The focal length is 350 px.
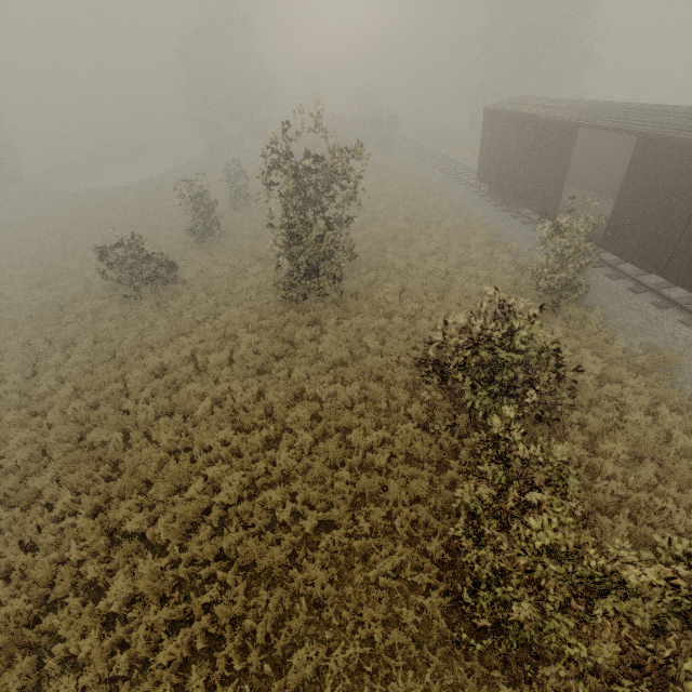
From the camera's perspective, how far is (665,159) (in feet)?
32.4

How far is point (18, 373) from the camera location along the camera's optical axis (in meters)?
13.2

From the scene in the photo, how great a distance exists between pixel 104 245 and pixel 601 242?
65.4 feet

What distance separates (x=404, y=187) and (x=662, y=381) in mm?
21792

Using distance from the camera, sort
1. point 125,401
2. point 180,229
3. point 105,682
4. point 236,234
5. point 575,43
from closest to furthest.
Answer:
point 105,682 < point 125,401 < point 236,234 < point 180,229 < point 575,43

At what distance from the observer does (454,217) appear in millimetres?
20312

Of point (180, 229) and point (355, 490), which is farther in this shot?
point (180, 229)

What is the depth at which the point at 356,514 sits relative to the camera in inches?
287

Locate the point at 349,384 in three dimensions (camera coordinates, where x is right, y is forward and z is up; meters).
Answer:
(0.12, 11.11, -1.23)

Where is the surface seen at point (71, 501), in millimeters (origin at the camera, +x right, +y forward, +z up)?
(-6994, 8828, -3959)

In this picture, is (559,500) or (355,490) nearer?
(559,500)

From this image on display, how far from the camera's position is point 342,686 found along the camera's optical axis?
18.6 ft

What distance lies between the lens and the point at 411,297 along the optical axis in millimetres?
14445

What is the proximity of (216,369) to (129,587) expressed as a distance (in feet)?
21.4

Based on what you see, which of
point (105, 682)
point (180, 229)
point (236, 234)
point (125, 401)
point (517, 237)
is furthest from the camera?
point (180, 229)

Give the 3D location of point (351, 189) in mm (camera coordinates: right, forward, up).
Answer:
(196, 11383, 5140)

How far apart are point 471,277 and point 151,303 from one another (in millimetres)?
14862

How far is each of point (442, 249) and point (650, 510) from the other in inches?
509

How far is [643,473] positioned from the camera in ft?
24.7

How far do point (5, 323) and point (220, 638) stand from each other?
17760 millimetres

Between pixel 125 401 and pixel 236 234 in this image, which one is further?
pixel 236 234

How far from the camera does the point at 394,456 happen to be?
8875mm
